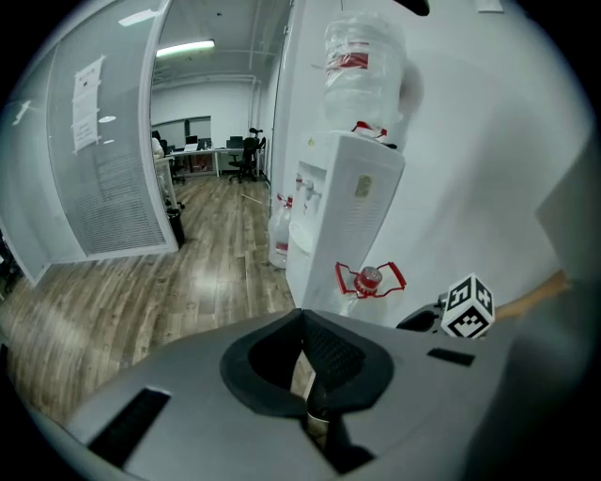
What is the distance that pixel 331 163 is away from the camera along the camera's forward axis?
1.092 feet

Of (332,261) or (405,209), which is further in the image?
(332,261)

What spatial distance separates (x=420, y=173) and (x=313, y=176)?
1.150 ft

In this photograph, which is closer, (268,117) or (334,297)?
(334,297)

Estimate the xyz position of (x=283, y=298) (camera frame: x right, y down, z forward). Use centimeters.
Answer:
(-10.2, 35.8, 83.8)

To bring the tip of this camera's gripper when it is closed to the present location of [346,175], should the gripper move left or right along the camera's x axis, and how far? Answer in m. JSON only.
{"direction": "right", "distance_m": 0.116}

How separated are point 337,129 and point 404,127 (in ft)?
0.79

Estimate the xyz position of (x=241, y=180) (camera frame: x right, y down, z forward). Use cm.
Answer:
(-135.7, -140.6, 306.3)

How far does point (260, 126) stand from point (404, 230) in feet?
14.23

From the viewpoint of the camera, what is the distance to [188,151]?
9.044 ft

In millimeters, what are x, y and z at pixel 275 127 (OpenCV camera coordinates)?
(-157, -745, 782)

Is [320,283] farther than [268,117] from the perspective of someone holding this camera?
No

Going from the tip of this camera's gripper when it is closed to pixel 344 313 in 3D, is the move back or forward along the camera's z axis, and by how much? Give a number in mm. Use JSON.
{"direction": "forward", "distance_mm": 254}

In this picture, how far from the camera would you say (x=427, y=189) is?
33.3 centimetres

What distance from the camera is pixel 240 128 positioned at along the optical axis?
122.60 inches

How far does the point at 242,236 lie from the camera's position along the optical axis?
4.355 feet

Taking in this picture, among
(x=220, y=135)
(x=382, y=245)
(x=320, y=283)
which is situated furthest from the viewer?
(x=220, y=135)

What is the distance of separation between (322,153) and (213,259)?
42.14 inches

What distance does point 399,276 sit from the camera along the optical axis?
365 mm

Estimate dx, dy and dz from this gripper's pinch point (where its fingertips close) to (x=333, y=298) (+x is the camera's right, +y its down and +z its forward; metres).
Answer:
(0.100, 0.129, 0.312)

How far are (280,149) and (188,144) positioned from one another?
387.8 centimetres

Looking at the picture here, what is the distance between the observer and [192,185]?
267.6 centimetres

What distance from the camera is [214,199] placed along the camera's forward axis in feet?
6.72

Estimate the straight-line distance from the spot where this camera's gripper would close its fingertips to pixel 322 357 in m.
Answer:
0.04

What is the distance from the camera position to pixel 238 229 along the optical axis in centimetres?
140.9

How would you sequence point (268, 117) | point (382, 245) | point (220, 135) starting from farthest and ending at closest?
point (220, 135), point (268, 117), point (382, 245)

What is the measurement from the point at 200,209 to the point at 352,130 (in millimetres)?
2060
